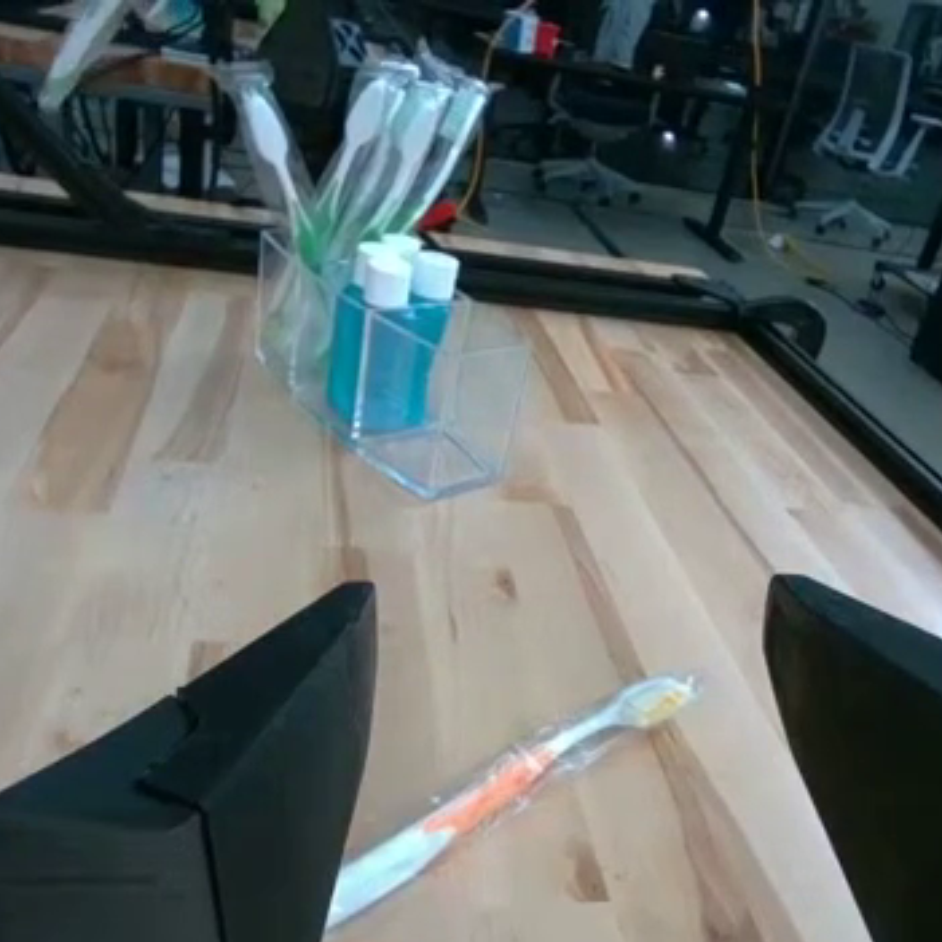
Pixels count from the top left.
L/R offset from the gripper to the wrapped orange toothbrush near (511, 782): Left by 0.9 cm
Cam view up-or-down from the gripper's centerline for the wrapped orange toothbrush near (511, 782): Down
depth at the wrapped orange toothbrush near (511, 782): 28.5 cm
